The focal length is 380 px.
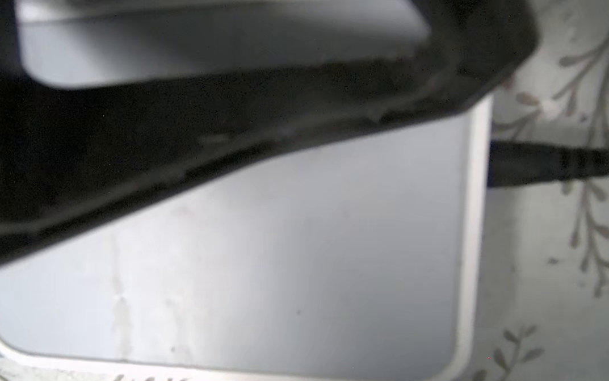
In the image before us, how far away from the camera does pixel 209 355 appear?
7.8 centimetres

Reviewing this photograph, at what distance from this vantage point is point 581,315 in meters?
0.090

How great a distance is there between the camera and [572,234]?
0.285ft

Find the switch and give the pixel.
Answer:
[261,262]

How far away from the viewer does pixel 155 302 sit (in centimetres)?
7.8

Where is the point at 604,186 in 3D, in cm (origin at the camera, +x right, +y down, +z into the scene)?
(6.3, -0.1, 8.5)

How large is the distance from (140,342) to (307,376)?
0.036 metres

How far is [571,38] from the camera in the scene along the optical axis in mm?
81

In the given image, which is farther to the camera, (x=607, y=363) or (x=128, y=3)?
(x=607, y=363)

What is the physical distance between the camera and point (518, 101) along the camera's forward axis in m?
0.083

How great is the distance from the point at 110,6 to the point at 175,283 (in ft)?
0.164

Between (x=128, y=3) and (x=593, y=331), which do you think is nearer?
(x=128, y=3)

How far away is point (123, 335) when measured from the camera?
80 mm

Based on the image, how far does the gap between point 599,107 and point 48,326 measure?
0.415 feet

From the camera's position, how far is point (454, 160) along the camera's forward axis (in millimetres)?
68

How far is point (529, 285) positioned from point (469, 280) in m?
0.030

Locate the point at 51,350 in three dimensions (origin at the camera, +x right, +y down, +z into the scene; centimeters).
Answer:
(-5.8, 3.4, 8.3)
